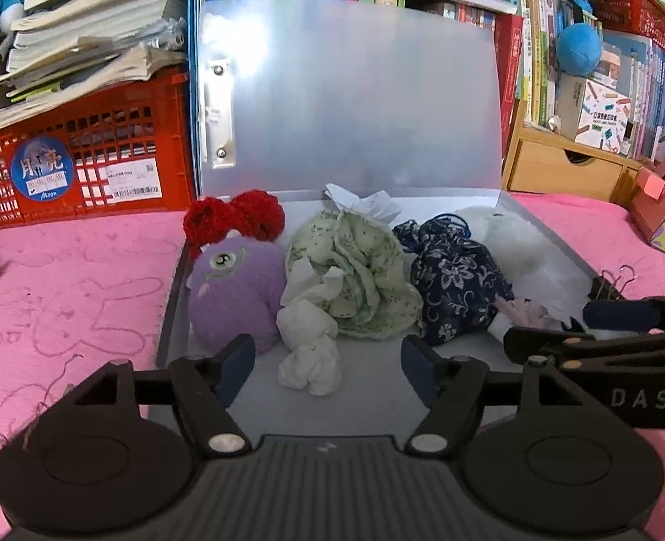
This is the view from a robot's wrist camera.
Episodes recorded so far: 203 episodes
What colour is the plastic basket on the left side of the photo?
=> Orange-red
From where the camera is, is the point at (237, 316) the more distant one compared to the point at (269, 60)?
=> no
Find the depth of the purple plush at (233, 290). A rough figure will do. Tell me briefly.
=> 18 centimetres from the camera.
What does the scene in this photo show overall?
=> An open grey box with its lid raised holds a mix of soft items, including a purple plush, crumpled white tissue and bundled patterned fabrics. Black gripper parts reach in from the bottom and right edges. Books, stacked papers and a basket fill the background.
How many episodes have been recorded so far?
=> 203 episodes
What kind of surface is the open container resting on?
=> It rests on a surface covered with pink fabric.
